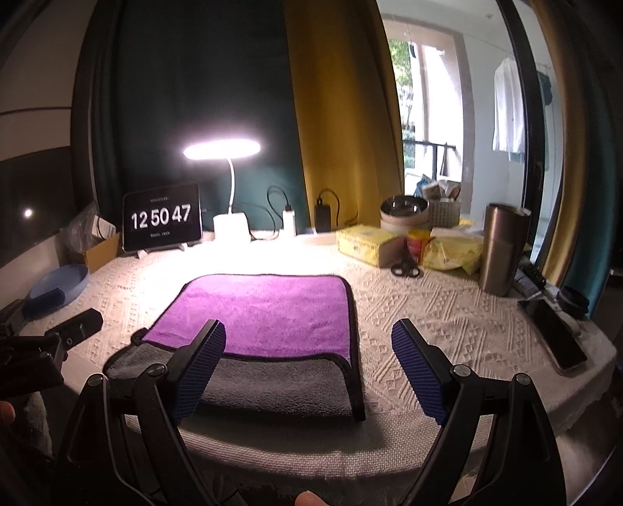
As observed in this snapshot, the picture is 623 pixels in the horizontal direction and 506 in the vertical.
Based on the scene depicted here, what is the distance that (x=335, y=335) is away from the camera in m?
0.294

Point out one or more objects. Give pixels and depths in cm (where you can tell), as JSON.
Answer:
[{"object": "phone", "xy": [557, 334]}, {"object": "lit desk lamp", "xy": [231, 228], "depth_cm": 61.0}, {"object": "yellow tissue pack", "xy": [368, 243], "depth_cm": 46.9}, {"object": "steel tumbler", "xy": [503, 249], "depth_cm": 29.6}, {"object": "red can", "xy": [417, 241], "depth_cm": 45.1}, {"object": "tablet clock", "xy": [162, 217], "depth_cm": 58.9}]

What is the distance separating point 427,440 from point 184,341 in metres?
0.308

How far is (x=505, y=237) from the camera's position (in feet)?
0.943

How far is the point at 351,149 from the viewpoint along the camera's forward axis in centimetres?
55.3

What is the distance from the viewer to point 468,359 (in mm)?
222

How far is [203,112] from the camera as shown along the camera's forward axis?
1.756 ft

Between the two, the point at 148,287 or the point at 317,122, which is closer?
the point at 148,287

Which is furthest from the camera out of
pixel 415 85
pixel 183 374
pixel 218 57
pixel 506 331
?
pixel 415 85

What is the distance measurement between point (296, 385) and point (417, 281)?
11.88 inches

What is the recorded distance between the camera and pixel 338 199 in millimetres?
623

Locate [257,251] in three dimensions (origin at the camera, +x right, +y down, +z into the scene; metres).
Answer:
(-0.124, -0.007, 0.576)

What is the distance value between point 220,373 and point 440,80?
2.841m

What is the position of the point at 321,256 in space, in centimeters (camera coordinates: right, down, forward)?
(3.0, 0.4, 54.1)

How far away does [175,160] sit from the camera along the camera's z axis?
1.966 feet

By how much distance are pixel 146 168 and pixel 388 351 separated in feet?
2.586

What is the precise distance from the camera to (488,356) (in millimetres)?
215

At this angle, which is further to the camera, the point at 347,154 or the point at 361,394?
the point at 347,154
